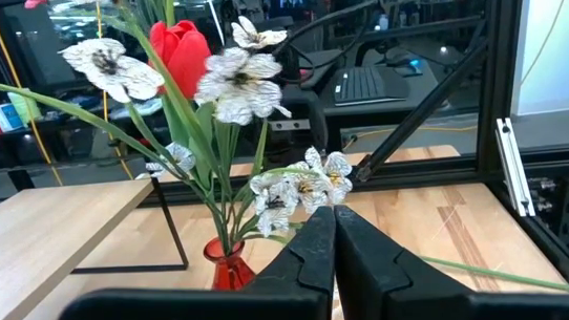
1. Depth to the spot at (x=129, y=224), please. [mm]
640 millimeters
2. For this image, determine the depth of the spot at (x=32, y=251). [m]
0.315 meters
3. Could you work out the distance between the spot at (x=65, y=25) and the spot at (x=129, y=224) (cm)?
359.2 centimeters
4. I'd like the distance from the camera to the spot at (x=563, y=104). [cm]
270.5 centimeters
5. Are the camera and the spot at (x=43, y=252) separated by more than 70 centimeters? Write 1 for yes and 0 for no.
0
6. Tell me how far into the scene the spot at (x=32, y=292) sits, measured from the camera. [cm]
26.0 centimeters
